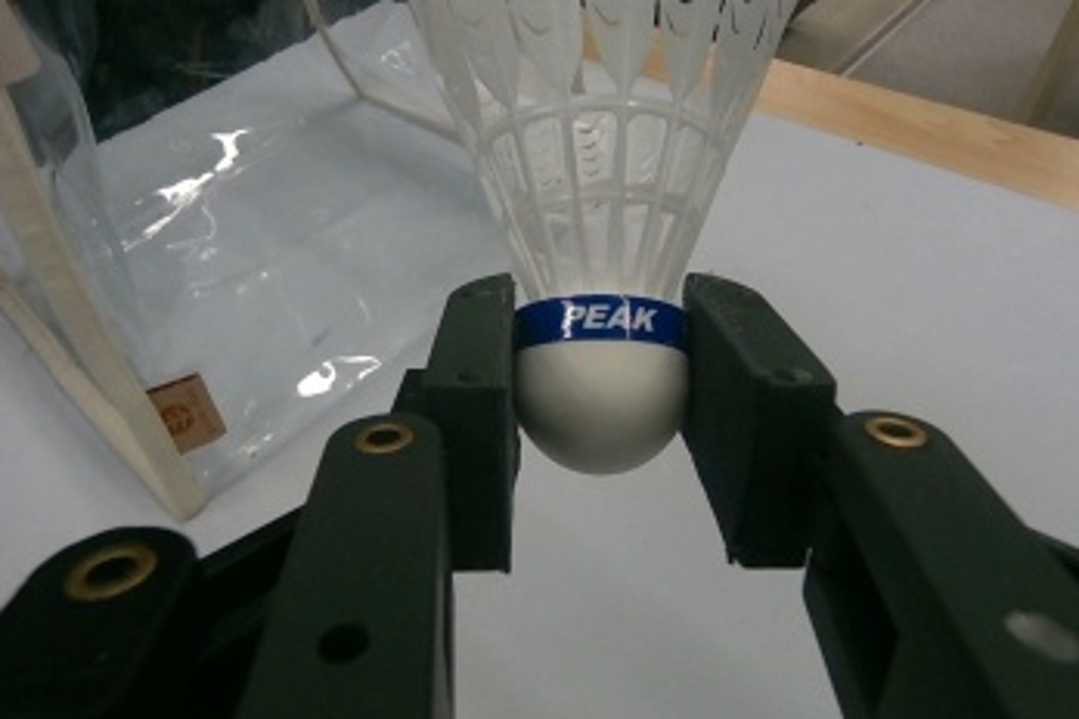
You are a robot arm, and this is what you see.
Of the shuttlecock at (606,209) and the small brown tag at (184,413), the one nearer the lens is the shuttlecock.
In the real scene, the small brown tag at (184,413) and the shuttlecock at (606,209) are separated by 20 cm, point to point.
